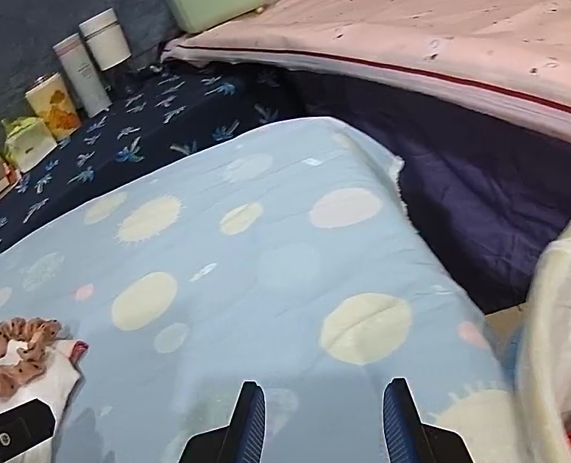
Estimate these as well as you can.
pixel <142, 270> distance from viewpoint:
0.333 m.
pixel <452, 419> range from camera:
0.166 m.
pixel <245, 162> z-depth:
0.413 m.
